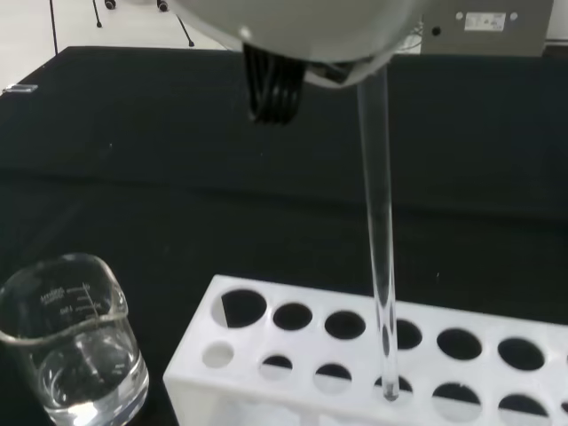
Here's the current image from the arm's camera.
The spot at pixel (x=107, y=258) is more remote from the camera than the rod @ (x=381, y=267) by 283 millimeters.
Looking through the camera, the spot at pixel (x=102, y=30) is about 3170 millimeters away.
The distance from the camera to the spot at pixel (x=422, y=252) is 446 millimeters.
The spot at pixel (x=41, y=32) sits 3170 millimeters from the camera.
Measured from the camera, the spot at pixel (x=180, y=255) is 469 millimeters away.
